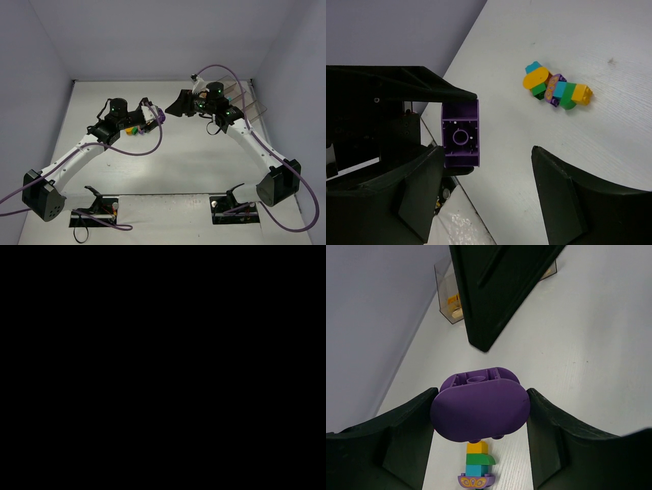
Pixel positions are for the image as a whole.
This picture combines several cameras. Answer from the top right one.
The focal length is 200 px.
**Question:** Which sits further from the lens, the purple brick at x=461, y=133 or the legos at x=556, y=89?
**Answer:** legos

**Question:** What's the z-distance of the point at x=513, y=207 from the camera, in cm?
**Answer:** 43.2

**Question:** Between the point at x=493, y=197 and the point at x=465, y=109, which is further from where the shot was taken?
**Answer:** point at x=493, y=197

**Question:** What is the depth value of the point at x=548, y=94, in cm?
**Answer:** 40.5

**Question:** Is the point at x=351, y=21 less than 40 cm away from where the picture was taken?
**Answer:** no

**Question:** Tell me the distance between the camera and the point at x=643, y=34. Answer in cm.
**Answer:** 34.6

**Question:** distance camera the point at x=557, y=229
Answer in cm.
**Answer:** 9.2

